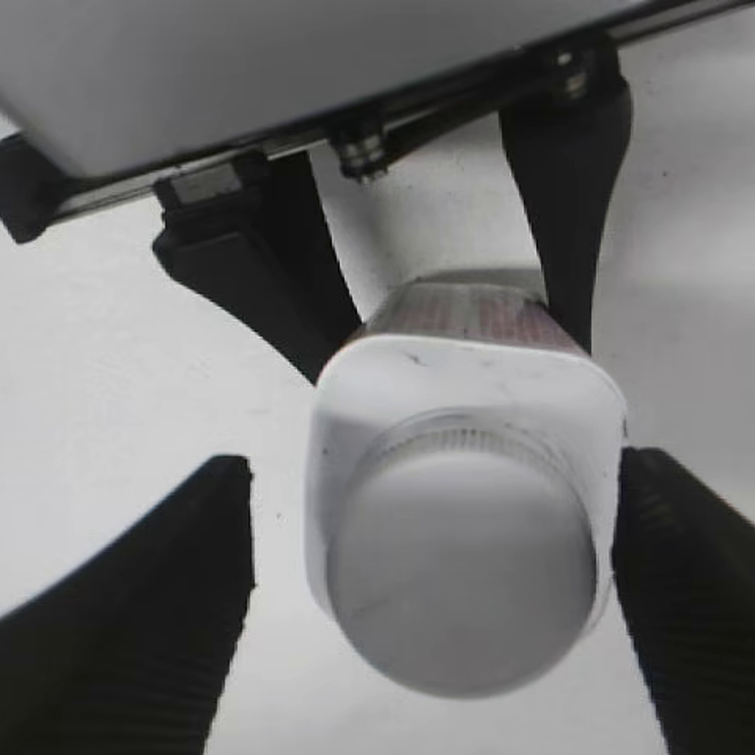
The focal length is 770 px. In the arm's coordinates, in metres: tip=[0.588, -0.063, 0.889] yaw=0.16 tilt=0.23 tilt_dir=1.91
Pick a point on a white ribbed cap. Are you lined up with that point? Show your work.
White ribbed cap: at (461, 557)
Going straight down, the gripper lands at: (434, 510)
Error right in the image ≈ 0.005 m
Error up in the image ≈ -0.002 m
Image right, in the arm's axes = (cos(yaw), sin(yaw)) = (cos(0.16), sin(0.16)) = (0.987, 0.159)
Image up, in the arm's axes = (-sin(yaw), cos(yaw)) = (-0.159, 0.987)
Move = error right × image right + error up × image up = 0.005 × (0.987, 0.159) + (-0.002) × (-0.159, 0.987) = (0.005, -0.001) m
Target = tip + move = (0.588, -0.063) + (0.005, -0.001) = (0.593, -0.064) m
Distance to move = √(0.005² + (-0.001)²) = 0.005 m
Lined up (within 0.02 m)? 0.005 < 0.02, so yes
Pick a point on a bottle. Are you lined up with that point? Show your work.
Bottle: at (467, 433)
Going straight down, the gripper lands at: (434, 510)
Error right in the image ≈ 0.005 m
Error up in the image ≈ 0.014 m
Image right, in the arm's axes = (cos(yaw), sin(yaw)) = (cos(0.16), sin(0.16)) = (0.987, 0.159)
Image up, in the arm's axes = (-sin(yaw), cos(yaw)) = (-0.159, 0.987)
Move = error right × image right + error up × image up = 0.005 × (0.987, 0.159) + 0.014 × (-0.159, 0.987) = (0.003, 0.015) m
Target = tip + move = (0.588, -0.063) + (0.003, 0.015) = (0.591, -0.048) m
Distance to move = √(0.003² + 0.015²) = 0.015 m
Lined up (within 0.02 m)? 0.015 < 0.02, so yes
